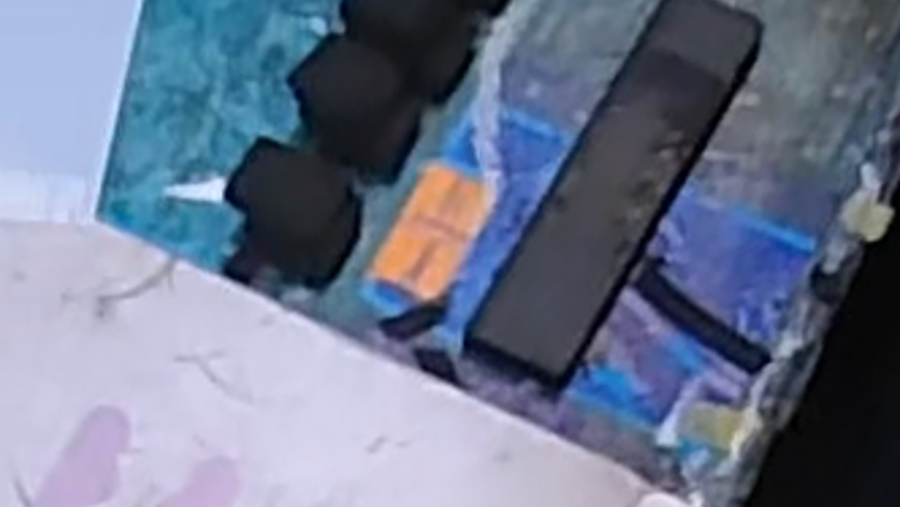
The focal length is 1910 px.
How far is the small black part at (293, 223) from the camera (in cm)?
47.4
